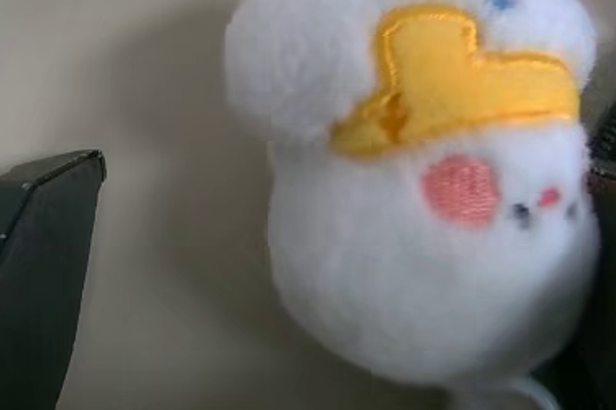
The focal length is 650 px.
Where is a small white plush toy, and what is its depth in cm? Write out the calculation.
Location: (431, 154)
Edge pixels: (268, 156), (588, 151)
Size in pixels = sqrt((588 - 268)^2 + (156 - 151)^2) = 320 px
True size ≈ 4.2 cm
Distance from the camera = focal length * true size / size in pixels = 650 * 4.2 / 320 = 8.5 cm
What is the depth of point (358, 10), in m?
0.084
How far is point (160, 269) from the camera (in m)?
0.101
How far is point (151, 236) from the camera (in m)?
0.103
